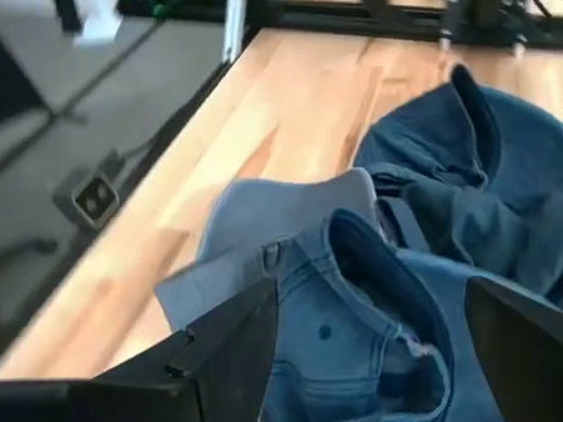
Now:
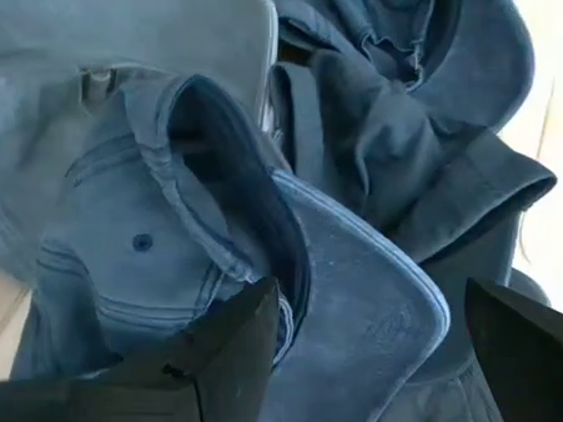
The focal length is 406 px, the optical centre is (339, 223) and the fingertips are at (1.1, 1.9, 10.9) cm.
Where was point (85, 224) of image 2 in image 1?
[287, 330]
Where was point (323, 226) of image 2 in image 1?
[441, 279]
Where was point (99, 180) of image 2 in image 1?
[292, 297]
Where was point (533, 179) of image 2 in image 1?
out of view
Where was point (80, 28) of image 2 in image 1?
[257, 224]
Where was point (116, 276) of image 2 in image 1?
[313, 361]
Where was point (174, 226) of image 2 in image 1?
[341, 315]
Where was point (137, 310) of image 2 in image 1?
[332, 384]
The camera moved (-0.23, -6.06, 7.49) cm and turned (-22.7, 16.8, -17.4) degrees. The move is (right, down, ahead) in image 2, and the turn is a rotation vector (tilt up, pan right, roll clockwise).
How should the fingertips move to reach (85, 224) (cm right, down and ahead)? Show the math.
Same point in image 1: (287, 330)
Lens distortion: small
With the camera's turn undone = (287, 330) rotated by (22.7, -16.8, 17.4) degrees = (152, 128)
Disparity in y = 128 − 224 = -96 px
Pixels from centre = 128 − 223 = -95 px
Depth = (focal length × move down − pixels from centre × move ahead) ÷ disparity = (406 × (-6.06) − (-95) × 7.49) ÷ (-96) = (-2460.36 − (-711.55)) ÷ (-96) = -1748.81 ÷ (-96) = 18.2 cm
Right of the camera = (x − centre x) × depth ÷ focal length = (85 − 339) × 18.2 ÷ 406 = -11.4 cm
Down from the camera = (y − centre y) × depth ÷ focal length = (224 − 223) × 18.2 ÷ 406 = 0.0 cm
From the fingertips = (right, down, depth) − fingertips = (-11.4, 0.0, 18.2) − (1.1, 1.9, 10.9) = (-12.5, -1.9, 7.3) cm
Is that point where the fingertips would close? no
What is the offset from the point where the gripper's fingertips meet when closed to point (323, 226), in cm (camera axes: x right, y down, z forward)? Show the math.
Same point in image 1: (441, 279)
Lens distortion: small
With the camera's turn undone = (441, 279) rotated by (22.7, -16.8, 17.4) degrees = (324, 127)
Disparity in y = 127 − 226 = -99 px
Pixels from centre = 127 − 223 = -96 px
Depth = (focal length × move down − pixels from centre × move ahead) ÷ disparity = (406 × (-6.06) − (-96) × 7.49) ÷ (-99) = (-2460.36 − (-719.04)) ÷ (-99) = -1741.32 ÷ (-99) = 17.6 cm
Right of the camera = (x − centre x) × depth ÷ focal length = (323 − 339) × 17.6 ÷ 406 = -0.7 cm
Down from the camera = (y − centre y) × depth ÷ focal length = (226 − 223) × 17.6 ÷ 406 = 0.1 cm
From the fingertips = (right, down, depth) − fingertips = (-0.7, 0.1, 17.6) − (1.1, 1.9, 10.9) = (-1.8, -1.8, 6.7) cm
Is that point where the fingertips would close? no
